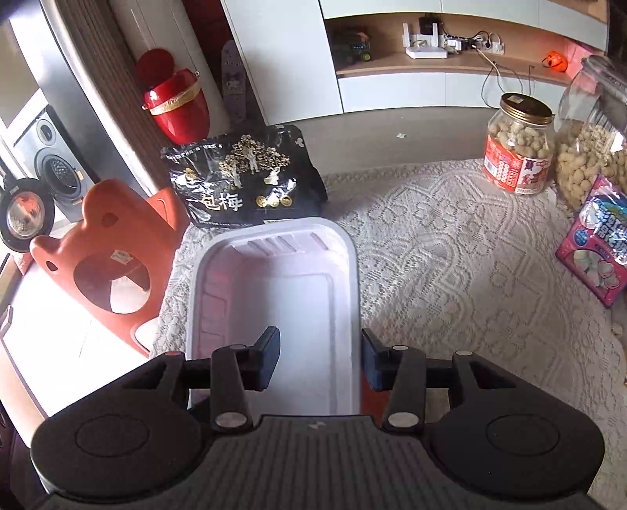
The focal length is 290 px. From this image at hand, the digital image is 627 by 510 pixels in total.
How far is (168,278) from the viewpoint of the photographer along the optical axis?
0.601 m

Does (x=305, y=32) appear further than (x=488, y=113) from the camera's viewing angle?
No

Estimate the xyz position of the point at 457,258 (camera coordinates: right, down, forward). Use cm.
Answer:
(18.2, -0.7, 35.0)

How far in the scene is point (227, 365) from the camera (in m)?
0.085

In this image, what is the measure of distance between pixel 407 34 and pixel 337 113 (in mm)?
680

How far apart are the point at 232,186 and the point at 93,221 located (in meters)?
0.309

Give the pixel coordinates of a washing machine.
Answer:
(51, 157)

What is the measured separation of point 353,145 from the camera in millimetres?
1280

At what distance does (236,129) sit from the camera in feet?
5.258

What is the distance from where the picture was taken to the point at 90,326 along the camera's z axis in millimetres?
1043

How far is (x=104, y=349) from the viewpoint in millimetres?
950

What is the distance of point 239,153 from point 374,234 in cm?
21.5

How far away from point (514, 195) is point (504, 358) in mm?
277

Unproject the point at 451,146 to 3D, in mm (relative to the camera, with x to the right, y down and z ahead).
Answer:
(615, -540, 1160)

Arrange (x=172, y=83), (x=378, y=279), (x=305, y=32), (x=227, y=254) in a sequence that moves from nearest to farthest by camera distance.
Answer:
(x=227, y=254)
(x=378, y=279)
(x=172, y=83)
(x=305, y=32)

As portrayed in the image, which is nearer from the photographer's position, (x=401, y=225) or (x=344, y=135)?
(x=401, y=225)

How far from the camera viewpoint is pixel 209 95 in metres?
1.304

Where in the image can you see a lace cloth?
[451, 275]

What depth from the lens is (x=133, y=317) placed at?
60.8 centimetres
